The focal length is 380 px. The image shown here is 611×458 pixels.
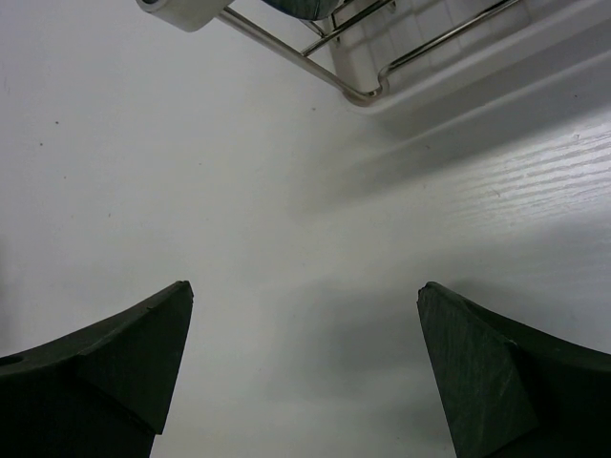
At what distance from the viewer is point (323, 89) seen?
0.224m

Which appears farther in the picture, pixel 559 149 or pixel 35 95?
pixel 35 95

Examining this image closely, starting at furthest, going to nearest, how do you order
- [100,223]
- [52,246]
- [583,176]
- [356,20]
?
[52,246] → [100,223] → [356,20] → [583,176]

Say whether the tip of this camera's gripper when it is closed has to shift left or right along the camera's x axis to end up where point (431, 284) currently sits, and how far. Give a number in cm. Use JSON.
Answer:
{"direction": "right", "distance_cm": 4.7}

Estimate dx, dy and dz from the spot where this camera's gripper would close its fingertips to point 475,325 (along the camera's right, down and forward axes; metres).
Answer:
(0.046, 0.003, -0.050)

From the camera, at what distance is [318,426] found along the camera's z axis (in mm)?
236

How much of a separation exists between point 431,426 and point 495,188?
0.417ft

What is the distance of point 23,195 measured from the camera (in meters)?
0.462

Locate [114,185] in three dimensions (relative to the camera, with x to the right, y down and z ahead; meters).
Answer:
(-0.187, -0.045, 0.351)

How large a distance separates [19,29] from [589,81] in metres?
0.579

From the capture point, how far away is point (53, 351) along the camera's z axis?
0.264 feet

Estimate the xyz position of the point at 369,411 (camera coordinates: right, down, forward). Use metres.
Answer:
(0.033, 0.103, 0.216)

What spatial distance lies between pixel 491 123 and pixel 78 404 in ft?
0.612

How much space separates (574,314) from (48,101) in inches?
20.35

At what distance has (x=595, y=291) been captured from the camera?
0.157m

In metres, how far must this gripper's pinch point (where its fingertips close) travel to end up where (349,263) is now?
0.075

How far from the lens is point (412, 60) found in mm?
179

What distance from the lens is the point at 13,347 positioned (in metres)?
0.498

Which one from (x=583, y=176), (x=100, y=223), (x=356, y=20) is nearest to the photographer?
(x=583, y=176)

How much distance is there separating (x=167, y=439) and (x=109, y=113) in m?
0.301

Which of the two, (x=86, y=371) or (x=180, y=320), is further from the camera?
(x=180, y=320)

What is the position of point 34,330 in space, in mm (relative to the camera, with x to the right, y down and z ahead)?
(-345, 121, 461)

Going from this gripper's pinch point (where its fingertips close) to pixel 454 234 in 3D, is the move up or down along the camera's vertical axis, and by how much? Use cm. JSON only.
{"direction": "up", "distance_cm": 2.1}

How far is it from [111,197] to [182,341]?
0.271m

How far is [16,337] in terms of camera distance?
493 millimetres

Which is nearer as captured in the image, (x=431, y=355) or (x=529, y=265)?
(x=431, y=355)

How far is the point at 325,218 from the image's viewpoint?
0.227m
